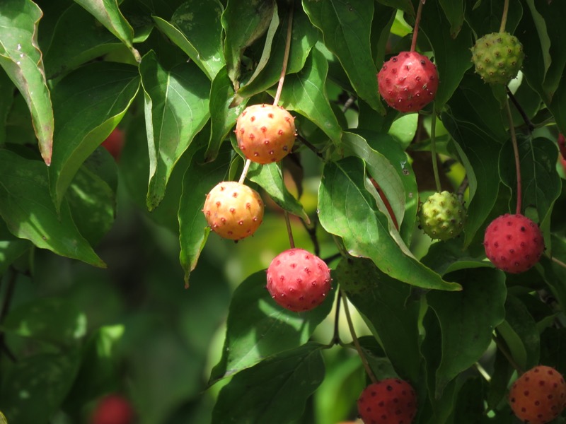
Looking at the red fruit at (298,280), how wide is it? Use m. 0.02 metres
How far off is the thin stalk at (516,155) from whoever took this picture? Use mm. 460 millimetres
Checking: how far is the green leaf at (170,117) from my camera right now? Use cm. 44 centimetres
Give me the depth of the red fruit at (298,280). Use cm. 44 centimetres
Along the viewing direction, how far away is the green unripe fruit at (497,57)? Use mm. 438 millimetres
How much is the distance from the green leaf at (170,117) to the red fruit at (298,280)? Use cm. 7 centimetres
